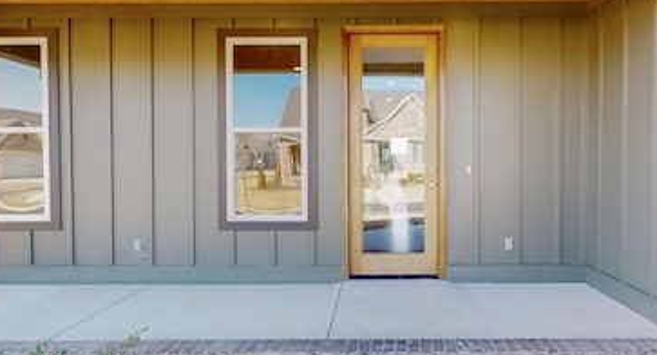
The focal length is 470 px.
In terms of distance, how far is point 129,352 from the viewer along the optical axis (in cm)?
298

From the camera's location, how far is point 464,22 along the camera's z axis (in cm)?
431

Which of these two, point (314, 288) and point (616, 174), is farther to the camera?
point (314, 288)

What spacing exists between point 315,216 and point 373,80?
1411 millimetres

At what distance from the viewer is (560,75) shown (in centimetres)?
420

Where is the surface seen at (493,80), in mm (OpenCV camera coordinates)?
(1566, -911, 4286)

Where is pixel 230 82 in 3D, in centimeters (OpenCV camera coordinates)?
(-89, -90, 462)

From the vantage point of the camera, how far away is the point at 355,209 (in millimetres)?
4541

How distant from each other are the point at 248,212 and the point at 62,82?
2.12 meters

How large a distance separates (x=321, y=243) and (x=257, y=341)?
5.09 feet

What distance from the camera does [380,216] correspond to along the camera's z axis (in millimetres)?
4549

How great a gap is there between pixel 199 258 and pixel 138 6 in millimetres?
2405

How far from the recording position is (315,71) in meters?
4.47

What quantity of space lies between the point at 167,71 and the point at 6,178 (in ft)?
6.15

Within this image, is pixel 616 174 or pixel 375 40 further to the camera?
pixel 375 40

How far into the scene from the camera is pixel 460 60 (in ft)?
14.1

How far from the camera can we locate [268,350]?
2904mm

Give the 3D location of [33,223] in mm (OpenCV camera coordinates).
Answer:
(-2737, 439, 4823)

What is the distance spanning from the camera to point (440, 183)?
4380mm

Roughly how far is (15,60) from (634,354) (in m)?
5.71

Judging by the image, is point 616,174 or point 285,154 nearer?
point 616,174
